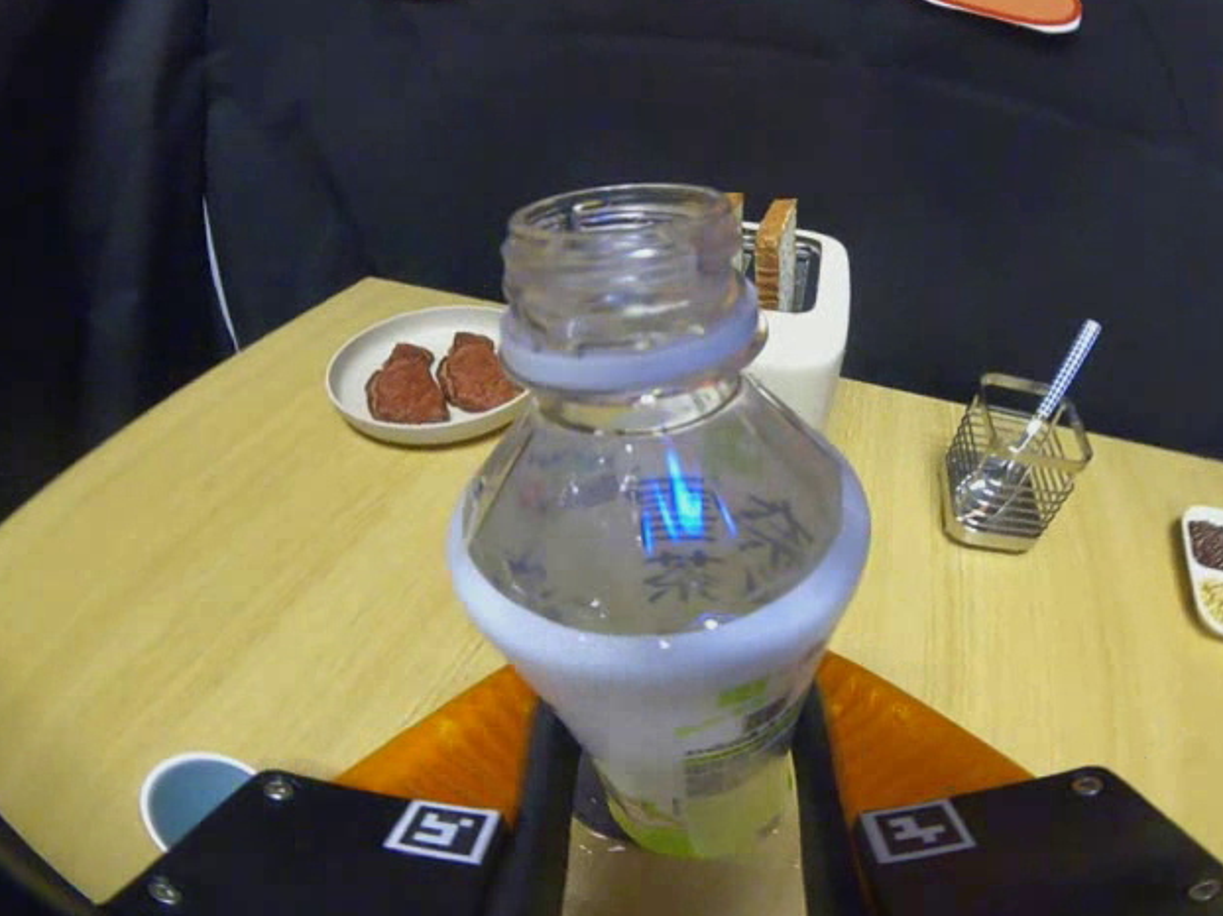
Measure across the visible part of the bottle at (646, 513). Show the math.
Physical size ~ 5.8 cm
Opposite edges: (473, 480), (867, 556)
Size in the image = sqrt((867 - 473)**2 + (556 - 480)**2) = 401 px
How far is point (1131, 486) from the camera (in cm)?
46.6
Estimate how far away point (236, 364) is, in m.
0.54
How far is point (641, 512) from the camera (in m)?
0.08
